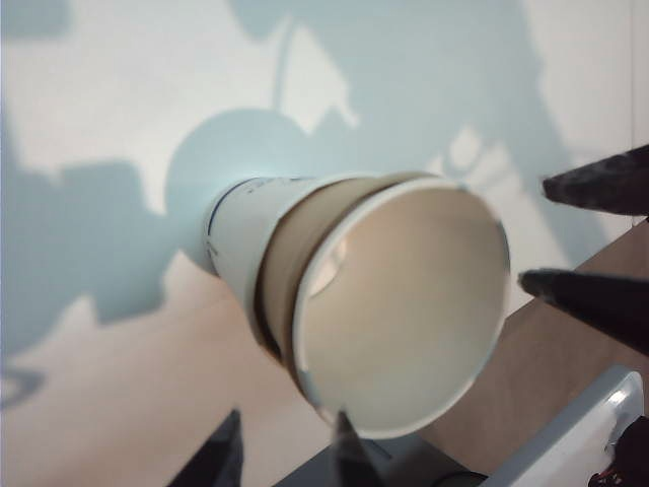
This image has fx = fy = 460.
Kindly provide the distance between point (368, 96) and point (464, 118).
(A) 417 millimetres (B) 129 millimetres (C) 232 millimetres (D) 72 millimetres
D
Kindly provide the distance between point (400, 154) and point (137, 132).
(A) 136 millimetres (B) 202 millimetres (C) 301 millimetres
A
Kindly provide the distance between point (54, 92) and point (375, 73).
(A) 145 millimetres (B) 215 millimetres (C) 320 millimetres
A
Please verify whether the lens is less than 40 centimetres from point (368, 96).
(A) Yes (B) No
A
